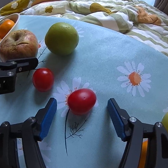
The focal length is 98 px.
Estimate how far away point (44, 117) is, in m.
0.076
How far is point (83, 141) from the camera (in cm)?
10.4
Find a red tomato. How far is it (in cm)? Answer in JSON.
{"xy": [81, 101], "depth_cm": 10.3}
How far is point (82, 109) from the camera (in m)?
0.104
